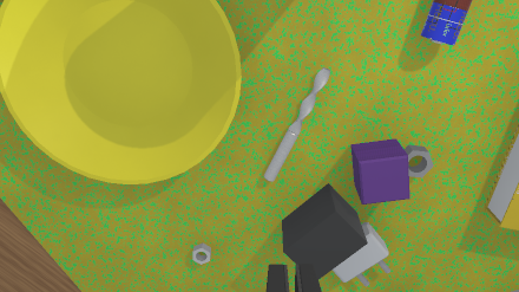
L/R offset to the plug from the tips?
For the fingers to line up with the plug, the hand should shift 65 mm to the right.

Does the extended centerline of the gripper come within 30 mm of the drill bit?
yep

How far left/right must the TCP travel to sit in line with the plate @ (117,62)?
For the fingers to line up with the plate, the hand should shift 101 mm to the left.

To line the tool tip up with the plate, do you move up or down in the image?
In the wrist camera frame, the gripper points at the plate by going up.

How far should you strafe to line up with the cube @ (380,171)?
Seen from the wrist camera, the cube @ (380,171) is offset from the fingertips by 66 mm to the right.

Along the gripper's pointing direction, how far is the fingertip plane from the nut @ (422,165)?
Projected onto the approach axis, the distance from the fingertips to the nut @ (422,165) comes to 158 mm.

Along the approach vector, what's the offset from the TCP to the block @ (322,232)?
The along-axis distance from the fingertips to the block @ (322,232) works out to 123 mm.

